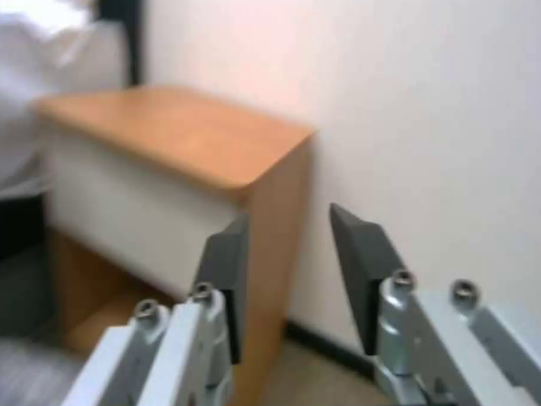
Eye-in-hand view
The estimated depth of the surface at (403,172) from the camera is 58.8cm.
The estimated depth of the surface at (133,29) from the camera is 71.8cm.
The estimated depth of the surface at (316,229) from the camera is 69.3cm.
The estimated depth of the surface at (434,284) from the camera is 61.9cm.
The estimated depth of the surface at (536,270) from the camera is 54.1cm.
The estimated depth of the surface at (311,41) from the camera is 59.4cm.
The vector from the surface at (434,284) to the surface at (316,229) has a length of 26.9cm.
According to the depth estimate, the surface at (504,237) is 54.7cm from the camera.
